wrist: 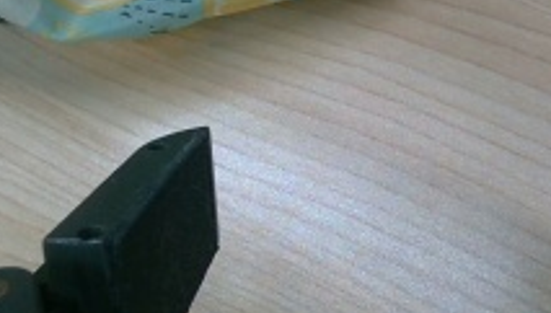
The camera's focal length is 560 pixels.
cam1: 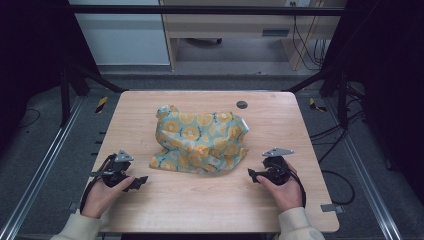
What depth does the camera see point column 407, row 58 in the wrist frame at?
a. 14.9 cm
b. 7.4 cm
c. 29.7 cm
a
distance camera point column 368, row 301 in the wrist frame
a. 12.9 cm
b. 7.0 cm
a
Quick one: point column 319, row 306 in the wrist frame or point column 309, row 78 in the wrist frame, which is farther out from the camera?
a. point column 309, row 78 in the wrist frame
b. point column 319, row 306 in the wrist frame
a
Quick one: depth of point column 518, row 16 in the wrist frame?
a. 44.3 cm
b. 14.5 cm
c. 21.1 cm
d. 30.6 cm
b
